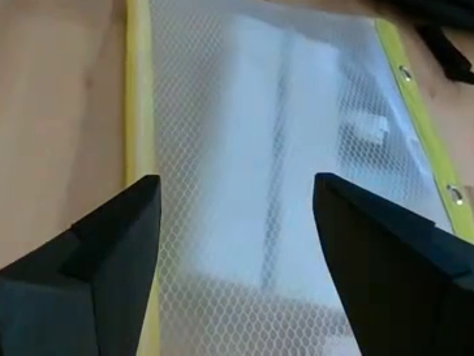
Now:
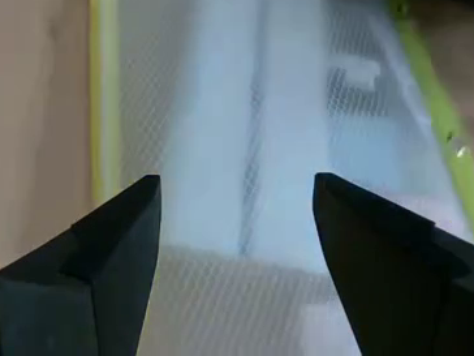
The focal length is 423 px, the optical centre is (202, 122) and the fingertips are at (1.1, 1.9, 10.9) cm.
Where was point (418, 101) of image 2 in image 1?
[421, 154]
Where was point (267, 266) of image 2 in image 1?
[288, 300]
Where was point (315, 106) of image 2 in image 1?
[330, 155]
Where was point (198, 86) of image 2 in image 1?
[225, 132]
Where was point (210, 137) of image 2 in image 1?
[236, 178]
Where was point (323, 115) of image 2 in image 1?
[337, 164]
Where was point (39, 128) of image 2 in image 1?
[75, 164]
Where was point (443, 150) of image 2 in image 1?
[443, 198]
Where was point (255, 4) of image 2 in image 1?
[276, 60]
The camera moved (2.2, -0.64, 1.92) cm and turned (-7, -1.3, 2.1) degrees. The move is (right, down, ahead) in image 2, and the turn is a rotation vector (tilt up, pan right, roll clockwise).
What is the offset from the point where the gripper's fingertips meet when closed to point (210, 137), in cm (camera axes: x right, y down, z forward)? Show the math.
Same point in image 1: (236, 178)
Lens distortion: small
Corrected for the turn = (236, 178) rotated by (7, 1.3, -2.1) degrees = (246, 125)
Shift in x = 246 - 210 = 36 px
Pixels from centre = 246 - 202 = 44 px
Depth = (focal length * move right - pixels from centre * move ahead) / shift = (423 * 2.2 - 44 * 1.92) / 36 = (930.6 - 84.48) / 36 = 846.12 / 36 = 23.5 cm
Right of the camera = (x - centre x) * depth / focal length = (210 - 202) * 23.5 / 423 = 0.4 cm
Down from the camera = (y - centre y) * depth / focal length = (137 - 122) * 23.5 / 423 = 0.8 cm
Offset = (right, down, depth) - fingertips = (0.4, 0.8, 23.5) - (1.1, 1.9, 10.9) = (-0.7, -1.1, 12.6) cm
Between the fingers? no
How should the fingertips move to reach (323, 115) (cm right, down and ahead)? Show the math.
Same point in image 1: (337, 164)
Lens distortion: small
Corrected for the turn = (337, 164) rotated by (7, 1.3, -2.1) degrees = (348, 107)
Shift in x = 348 - 323 = 25 px
Pixels from centre = 348 - 202 = 146 px
Depth = (focal length * move right - pixels from centre * move ahead) / shift = (423 * 2.2 - 146 * 1.92) / 25 = (930.6 - 280.32) / 25 = 650.28 / 25 = 26.0 cm
Right of the camera = (x - centre x) * depth / focal length = (323 - 202) * 26.0 / 423 = 7.4 cm
Down from the camera = (y - centre y) * depth / focal length = (115 - 122) * 26.0 / 423 = -0.4 cm
Offset = (right, down, depth) - fingertips = (7.4, -0.4, 26.0) - (1.1, 1.9, 10.9) = (6.3, -2.3, 15.1) cm
Between the fingers? no
